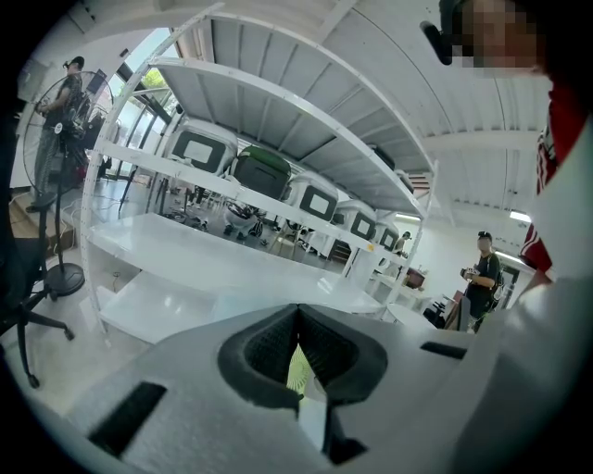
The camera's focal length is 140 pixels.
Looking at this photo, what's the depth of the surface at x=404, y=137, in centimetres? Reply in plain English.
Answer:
The camera is separated from the surface at x=404, y=137 by 73.9 cm.
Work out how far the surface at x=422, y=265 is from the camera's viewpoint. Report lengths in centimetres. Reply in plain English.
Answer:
The range from the camera to the surface at x=422, y=265 is 342.6 cm.
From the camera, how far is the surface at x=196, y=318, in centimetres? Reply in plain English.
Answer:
Relative to the camera, the surface at x=196, y=318 sits at a depth of 37.5 cm.
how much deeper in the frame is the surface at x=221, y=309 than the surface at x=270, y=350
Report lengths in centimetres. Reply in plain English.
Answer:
The depth offset of the surface at x=221, y=309 relative to the surface at x=270, y=350 is 31.6 cm.
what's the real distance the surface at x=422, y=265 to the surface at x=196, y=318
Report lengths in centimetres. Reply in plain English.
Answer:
The distance from the surface at x=422, y=265 to the surface at x=196, y=318 is 528.9 cm.
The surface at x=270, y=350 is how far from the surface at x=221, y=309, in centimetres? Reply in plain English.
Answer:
Going straight from the surface at x=221, y=309 to the surface at x=270, y=350 covers 42.2 cm.
